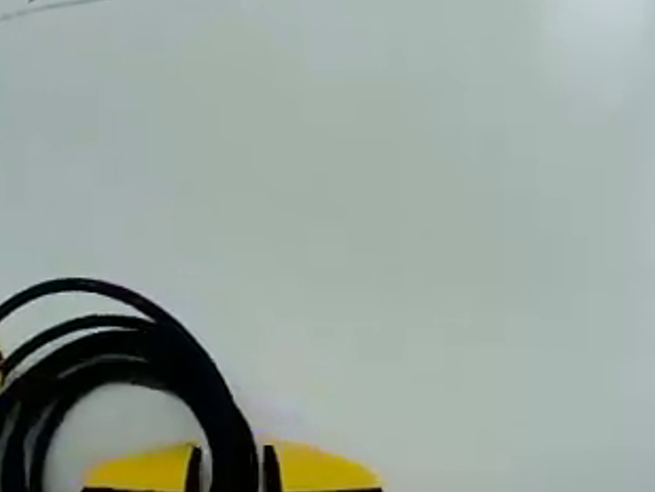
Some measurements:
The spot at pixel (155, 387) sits 5.3 inches from the camera.
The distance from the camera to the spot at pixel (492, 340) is 6.0 inches.
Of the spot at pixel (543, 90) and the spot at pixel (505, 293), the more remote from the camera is the spot at pixel (543, 90).
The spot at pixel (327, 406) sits 5.4 inches from the camera.
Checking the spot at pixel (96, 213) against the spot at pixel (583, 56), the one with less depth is the spot at pixel (96, 213).
